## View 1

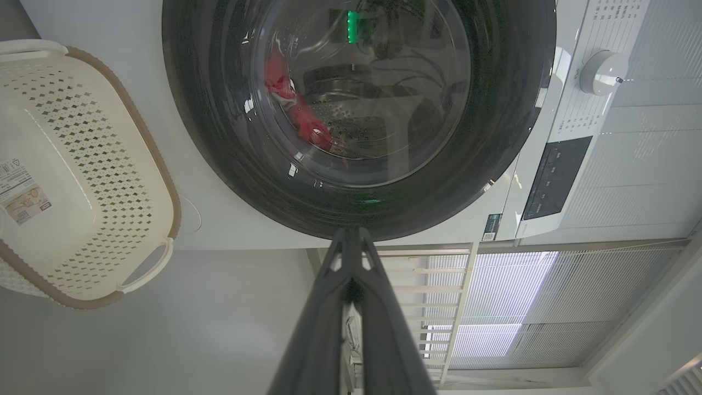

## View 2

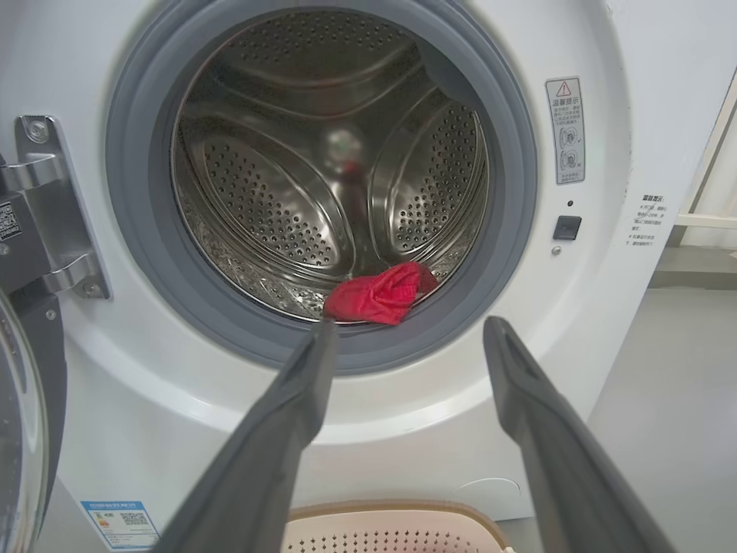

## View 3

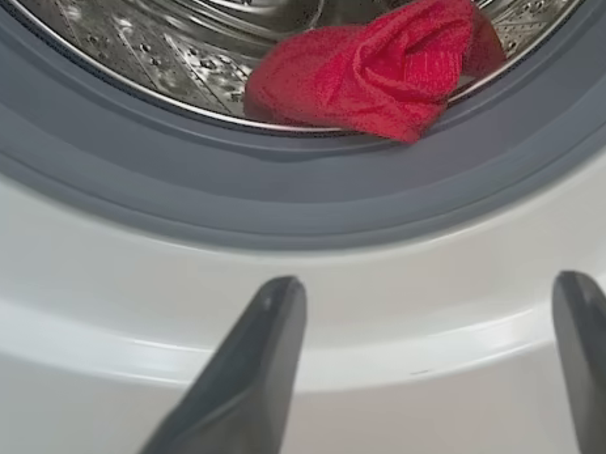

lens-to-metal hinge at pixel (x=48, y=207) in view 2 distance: 27.1 cm
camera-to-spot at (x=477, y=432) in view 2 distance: 40.8 cm
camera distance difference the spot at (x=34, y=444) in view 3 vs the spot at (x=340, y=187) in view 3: 7.9 cm
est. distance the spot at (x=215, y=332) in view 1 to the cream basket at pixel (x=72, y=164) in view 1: 55.5 cm
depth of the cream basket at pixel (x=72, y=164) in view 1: 39.8 cm
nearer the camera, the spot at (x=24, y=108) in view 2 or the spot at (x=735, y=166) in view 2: the spot at (x=24, y=108) in view 2
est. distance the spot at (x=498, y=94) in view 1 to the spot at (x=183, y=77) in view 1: 40.7 cm
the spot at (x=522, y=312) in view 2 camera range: 35.9 cm
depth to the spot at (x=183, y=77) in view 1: 34.1 cm
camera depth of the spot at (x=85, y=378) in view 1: 39.3 cm
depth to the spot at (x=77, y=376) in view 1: 38.1 cm
